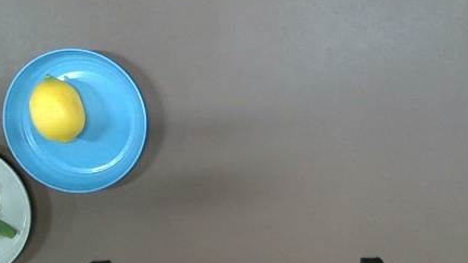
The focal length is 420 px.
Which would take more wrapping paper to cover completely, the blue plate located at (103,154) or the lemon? the blue plate
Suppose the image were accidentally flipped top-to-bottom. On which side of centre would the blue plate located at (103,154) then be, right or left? left
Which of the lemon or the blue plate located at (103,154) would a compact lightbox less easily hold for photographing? the blue plate
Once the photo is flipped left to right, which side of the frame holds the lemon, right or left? right
